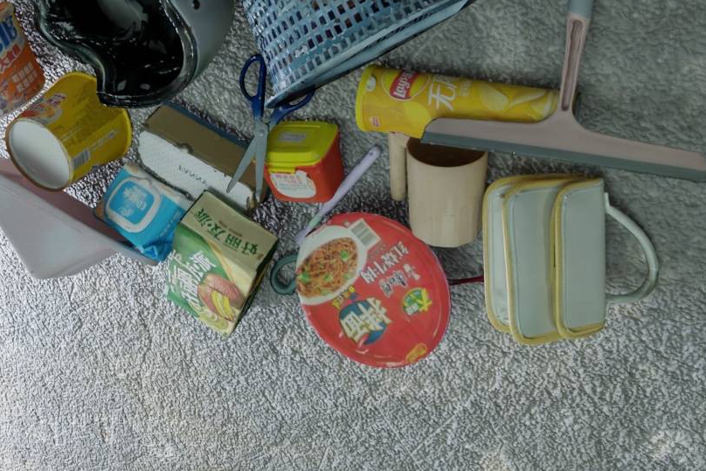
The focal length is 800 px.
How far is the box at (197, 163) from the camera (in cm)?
99.2
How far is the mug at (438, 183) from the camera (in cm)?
85.9
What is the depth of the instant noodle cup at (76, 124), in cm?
105.1
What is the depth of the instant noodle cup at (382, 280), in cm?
94.4
